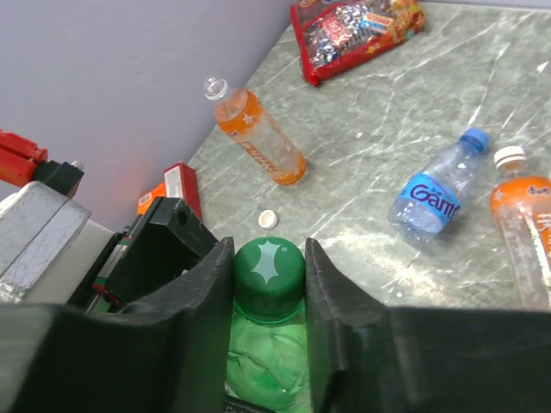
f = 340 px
Depth of the orange bottle near (258, 142) from the viewer? Use millimetres. A rough figure will do. Tell me briefly. 469mm, roughly.
Please report the distance between the lens and the spot at pixel (295, 86). Use millimetres. A rough figure will do. Tell me briefly. 665mm.
Find the depth of the loose white cap near (269, 219). Use millimetres. A rough figure will do. Tell me briefly. I'd estimate 563mm.
Which has more distance from the camera: the spot at pixel (166, 73) or the blue label near (435, 193)? Tell me briefly. The spot at pixel (166, 73), by depth.
What is the depth value of the spot at pixel (135, 58)? Use millimetres. A rough figure will do. Tell me briefly. 607mm, roughly.
How far back from the lens is the spot at pixel (174, 194)? Use millimetres. A rough figure will do. Tell me briefly. 648mm from the camera.
Estimate the distance between the camera and the spot at pixel (233, 54). Use millimetres. A rough figure will do. Tell me briefly. The camera is 735mm from the spot at pixel (233, 54).
Which would the camera see as farther away: the spot at pixel (458, 211) or the spot at pixel (112, 185)? Tell me briefly. The spot at pixel (112, 185), it's more distant.
